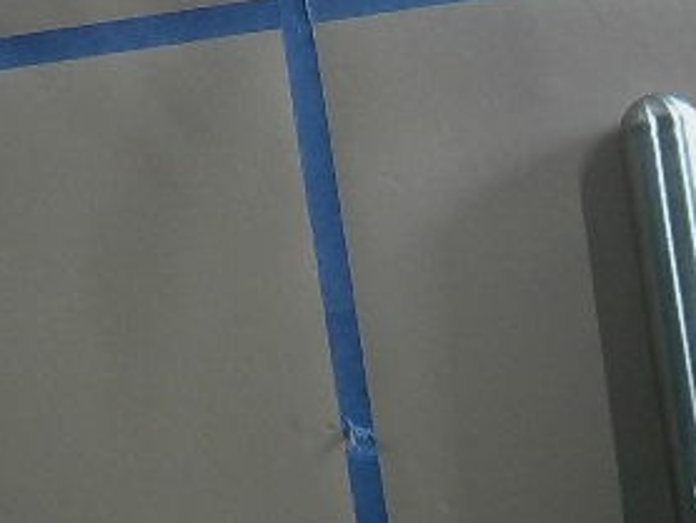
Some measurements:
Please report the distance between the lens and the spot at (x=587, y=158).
About 360mm
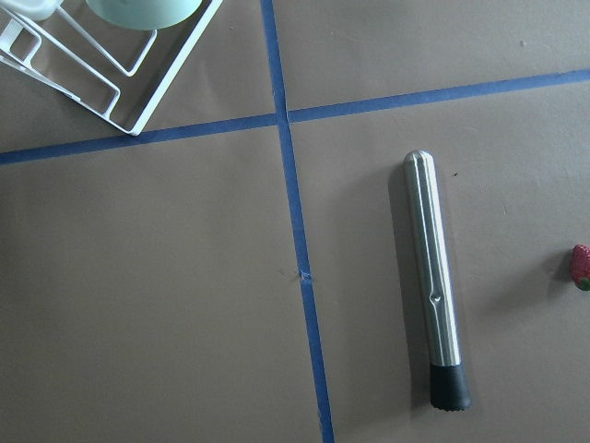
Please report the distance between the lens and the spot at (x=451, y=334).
About 342mm
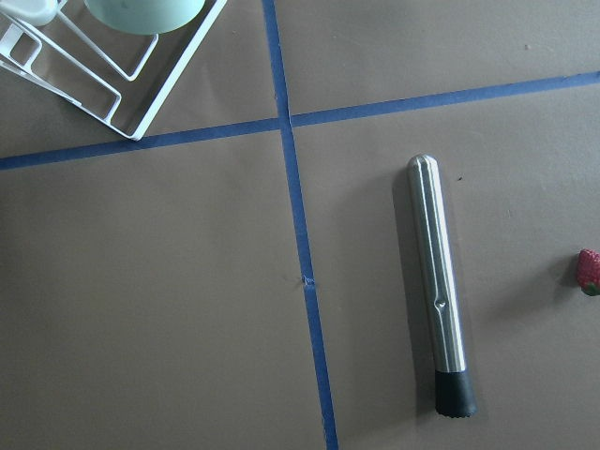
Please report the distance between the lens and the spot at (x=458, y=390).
About 341mm
